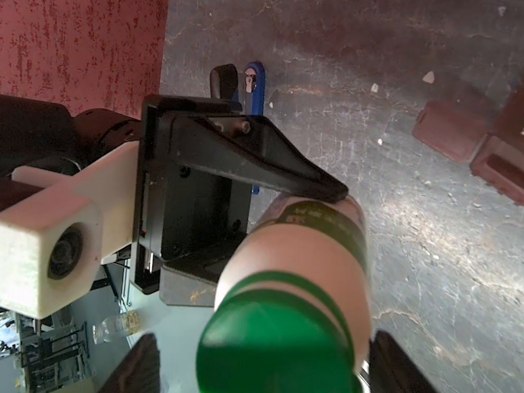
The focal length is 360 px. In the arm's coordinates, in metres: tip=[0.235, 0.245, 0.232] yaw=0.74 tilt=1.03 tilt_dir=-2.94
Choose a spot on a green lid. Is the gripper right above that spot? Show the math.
Green lid: at (277, 382)
Where the gripper would land: (255, 357)
Offset right in the image: about 0.014 m
Offset up in the image: about 0.002 m
Image right, in the arm's axes = (cos(yaw), sin(yaw)) = (cos(0.74), sin(0.74)) = (0.738, 0.674)
Image up, in the arm's axes = (-sin(yaw), cos(yaw)) = (-0.674, 0.738)
Move = offset right * image right + offset up * image up = 0.014 * (0.738, 0.674) + 0.002 * (-0.674, 0.738) = (0.009, 0.011) m
New position = tip + move = (0.235, 0.245) + (0.009, 0.011) = (0.244, 0.256) m
Distance to move = sqrt(0.009^2 + 0.011^2) = 0.014 m
Lined up (within 0.02 m)? 0.014 < 0.02, so yes
